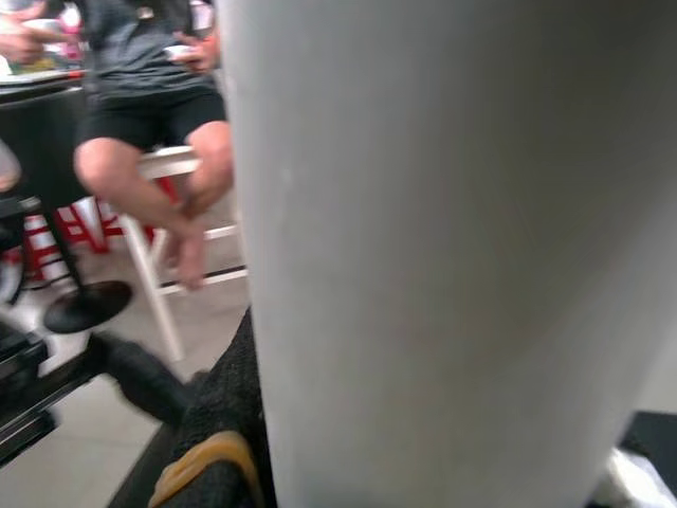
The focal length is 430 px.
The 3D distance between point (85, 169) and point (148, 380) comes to 1.00 m.
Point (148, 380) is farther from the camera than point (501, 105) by 0.13 m.
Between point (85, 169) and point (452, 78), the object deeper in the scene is point (85, 169).
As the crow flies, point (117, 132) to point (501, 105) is 1.17 m.
